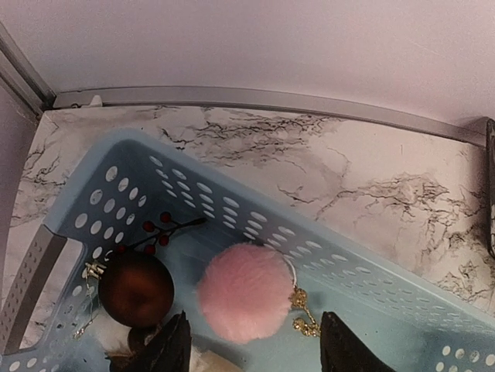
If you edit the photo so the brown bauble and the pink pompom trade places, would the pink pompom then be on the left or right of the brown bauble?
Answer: left
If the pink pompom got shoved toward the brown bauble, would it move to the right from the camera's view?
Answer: no
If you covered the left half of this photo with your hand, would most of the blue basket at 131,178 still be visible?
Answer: no
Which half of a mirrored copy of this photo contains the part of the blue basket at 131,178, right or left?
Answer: right
